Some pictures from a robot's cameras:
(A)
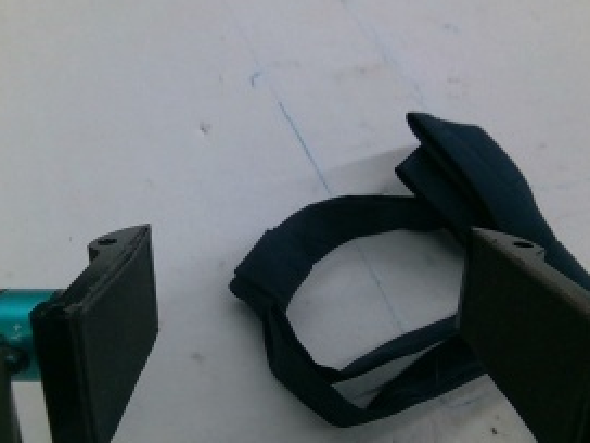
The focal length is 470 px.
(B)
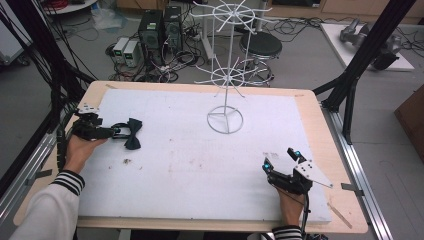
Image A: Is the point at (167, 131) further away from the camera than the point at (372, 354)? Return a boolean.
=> true
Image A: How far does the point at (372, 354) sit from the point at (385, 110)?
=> 4.1 inches
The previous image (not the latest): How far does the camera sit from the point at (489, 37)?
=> 8.7 inches
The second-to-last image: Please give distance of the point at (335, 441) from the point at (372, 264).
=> 2.2 inches
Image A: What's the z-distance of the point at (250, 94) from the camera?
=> 7.7 inches
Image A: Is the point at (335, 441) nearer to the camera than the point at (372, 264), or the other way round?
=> the point at (335, 441)
